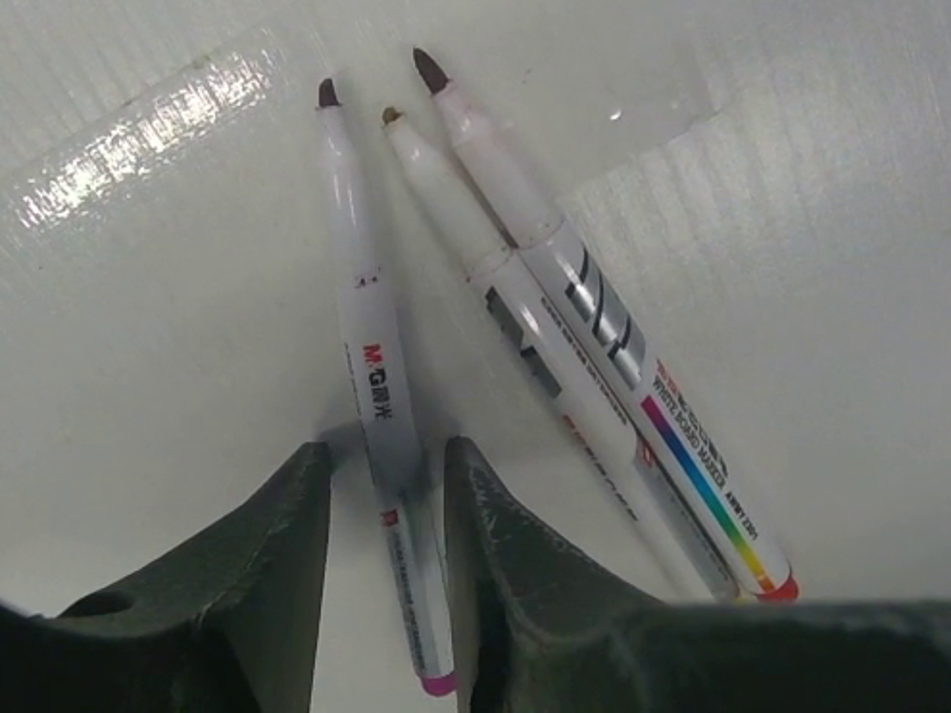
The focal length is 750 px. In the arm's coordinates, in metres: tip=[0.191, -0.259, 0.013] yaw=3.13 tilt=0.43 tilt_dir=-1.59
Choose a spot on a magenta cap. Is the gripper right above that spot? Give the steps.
Magenta cap: pixel (433, 685)
Where the gripper would land: (387, 453)
Gap right in the picture: about 0.010 m
Gap up in the picture: about -0.060 m
Picture right, in the arm's axes = (cos(yaw), sin(yaw)) = (cos(3.13), sin(3.13)) = (-1.000, 0.012)
Picture up, in the arm's axes = (-sin(yaw), cos(yaw)) = (-0.012, -1.000)
Move = gap right * picture right + gap up * picture up = 0.010 * (-1.000, 0.012) + (-0.060) * (-0.012, -1.000) = (-0.009, 0.060) m
Goal = tip + move = (0.191, -0.259) + (-0.009, 0.060) = (0.182, -0.199) m
Length of the move = sqrt((-0.009)^2 + 0.060^2) = 0.061 m
Lined up (within 0.02 m)? 0.061 >= 0.02, so no
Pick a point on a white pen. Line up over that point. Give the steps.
White pen: pixel (554, 248)
Where the gripper would land: (387, 453)
Gap right in the picture: about 0.028 m
Gap up in the picture: about 0.045 m
Picture right, in the arm's axes = (cos(yaw), sin(yaw)) = (cos(3.13), sin(3.13)) = (-1.000, 0.012)
Picture up, in the arm's axes = (-sin(yaw), cos(yaw)) = (-0.012, -1.000)
Move = gap right * picture right + gap up * picture up = 0.028 * (-1.000, 0.012) + 0.045 * (-0.012, -1.000) = (-0.029, -0.045) m
Goal = tip + move = (0.191, -0.259) + (-0.029, -0.045) = (0.162, -0.304) m
Length of the move = sqrt((-0.029)^2 + (-0.045)^2) = 0.054 m
Lined up already (within 0.02 m)? 0.054 >= 0.02, so no
